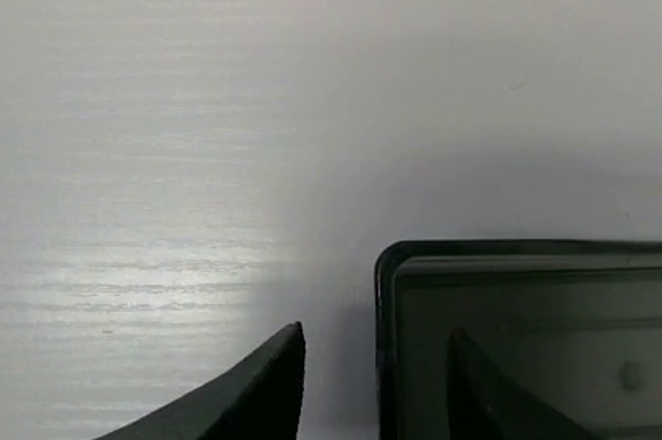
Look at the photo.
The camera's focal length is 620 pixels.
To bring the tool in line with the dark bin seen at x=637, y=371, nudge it right.
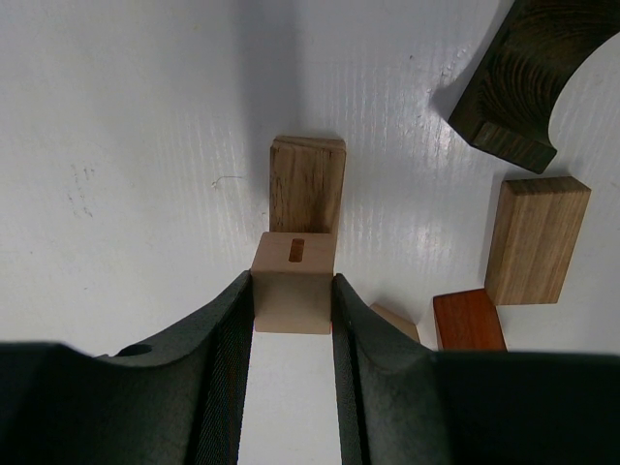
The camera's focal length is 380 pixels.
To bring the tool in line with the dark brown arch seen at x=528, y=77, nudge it right.
